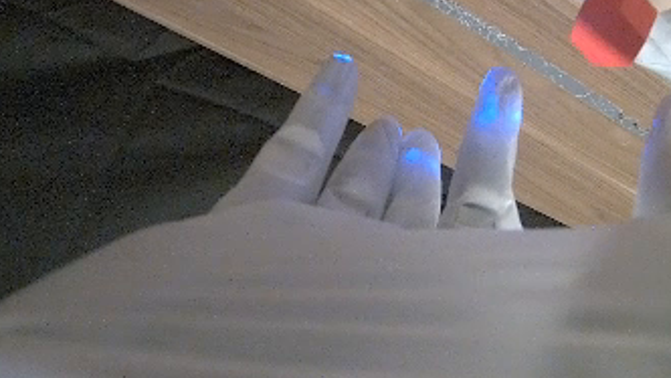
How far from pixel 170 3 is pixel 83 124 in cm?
14.8

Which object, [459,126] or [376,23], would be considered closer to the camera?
[376,23]

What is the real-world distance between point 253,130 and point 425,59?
0.762ft

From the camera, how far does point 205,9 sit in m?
0.516

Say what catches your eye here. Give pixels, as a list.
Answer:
- red screw (613,23)

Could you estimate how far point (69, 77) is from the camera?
0.539 meters

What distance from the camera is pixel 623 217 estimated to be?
2.033ft

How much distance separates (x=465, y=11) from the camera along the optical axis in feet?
1.240

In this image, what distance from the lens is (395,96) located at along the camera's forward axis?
0.539m

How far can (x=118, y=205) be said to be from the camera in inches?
20.69

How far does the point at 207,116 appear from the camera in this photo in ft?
1.865

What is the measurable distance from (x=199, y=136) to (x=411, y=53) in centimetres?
26.2

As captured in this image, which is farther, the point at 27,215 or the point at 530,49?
the point at 27,215

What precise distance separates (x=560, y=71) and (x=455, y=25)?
11.2cm

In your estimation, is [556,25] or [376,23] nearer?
[556,25]

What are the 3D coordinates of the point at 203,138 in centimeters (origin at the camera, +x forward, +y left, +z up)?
(56.2, 14.5, 5.4)

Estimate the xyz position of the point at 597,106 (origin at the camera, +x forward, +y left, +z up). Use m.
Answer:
(0.421, -0.272, 0.080)

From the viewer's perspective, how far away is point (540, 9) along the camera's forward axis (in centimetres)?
34.7
